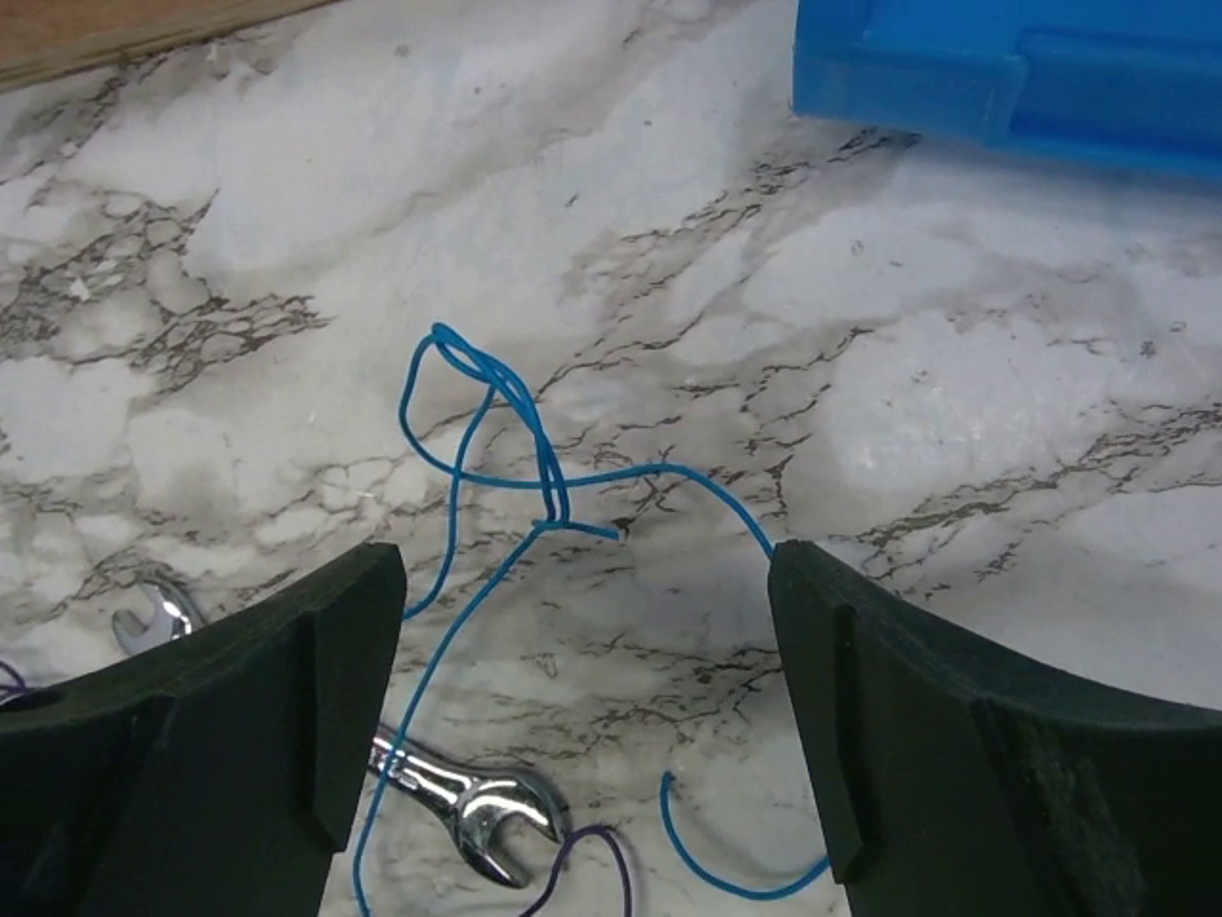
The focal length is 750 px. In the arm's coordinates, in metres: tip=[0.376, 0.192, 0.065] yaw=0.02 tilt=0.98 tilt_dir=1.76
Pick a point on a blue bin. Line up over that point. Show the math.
Blue bin: pixel (1100, 81)
Spot straight below the gripper: (636, 553)
Offset right in the image: about 0.096 m
Offset up in the image: about 0.084 m
Image right, in the arm's axes = (cos(yaw), sin(yaw)) = (cos(0.02), sin(0.02)) = (1.000, 0.020)
Image up, in the arm's axes = (-sin(yaw), cos(yaw)) = (-0.020, 1.000)
Move = offset right * image right + offset up * image up = 0.096 * (1.000, 0.020) + 0.084 * (-0.020, 1.000) = (0.094, 0.086) m
New position = tip + move = (0.376, 0.192) + (0.094, 0.086) = (0.470, 0.278) m
Length of the move = sqrt(0.094^2 + 0.086^2) = 0.127 m
Lined up already (within 0.02 m)? 0.127 >= 0.02, so no
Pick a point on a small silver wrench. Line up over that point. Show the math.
Small silver wrench: pixel (472, 801)
Spot straight below the gripper: (636, 553)
Offset right in the image: about -0.045 m
Offset up in the image: about -0.065 m
Image right, in the arm's axes = (cos(yaw), sin(yaw)) = (cos(0.02), sin(0.02)) = (1.000, 0.020)
Image up, in the arm's axes = (-sin(yaw), cos(yaw)) = (-0.020, 1.000)
Move = offset right * image right + offset up * image up = -0.045 * (1.000, 0.020) + (-0.065) * (-0.020, 1.000) = (-0.044, -0.066) m
New position = tip + move = (0.376, 0.192) + (-0.044, -0.066) = (0.332, 0.126) m
Length of the move = sqrt((-0.044)^2 + (-0.066)^2) = 0.079 m
Lined up already (within 0.02 m)? 0.079 >= 0.02, so no
